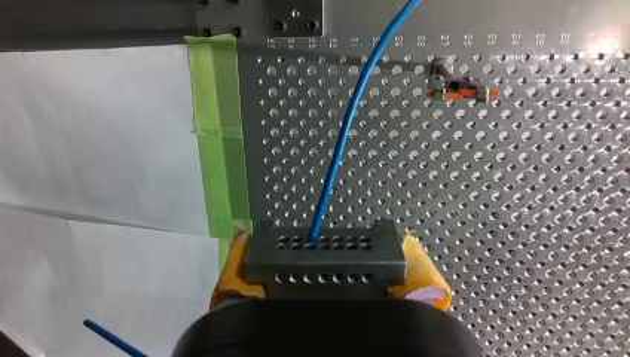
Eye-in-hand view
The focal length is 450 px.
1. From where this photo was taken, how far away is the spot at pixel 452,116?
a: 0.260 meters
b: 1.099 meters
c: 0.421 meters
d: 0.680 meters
c
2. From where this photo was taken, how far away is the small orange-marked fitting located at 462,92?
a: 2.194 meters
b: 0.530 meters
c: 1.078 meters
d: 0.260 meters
d
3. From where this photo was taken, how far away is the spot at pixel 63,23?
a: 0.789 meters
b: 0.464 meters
b
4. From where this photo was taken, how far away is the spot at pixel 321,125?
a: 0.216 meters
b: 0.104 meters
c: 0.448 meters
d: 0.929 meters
c
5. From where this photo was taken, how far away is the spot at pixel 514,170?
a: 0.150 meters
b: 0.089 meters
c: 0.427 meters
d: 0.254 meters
c
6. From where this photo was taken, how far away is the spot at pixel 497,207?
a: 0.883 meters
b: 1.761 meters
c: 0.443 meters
c
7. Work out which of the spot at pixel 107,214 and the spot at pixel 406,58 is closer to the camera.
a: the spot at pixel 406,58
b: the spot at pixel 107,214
a
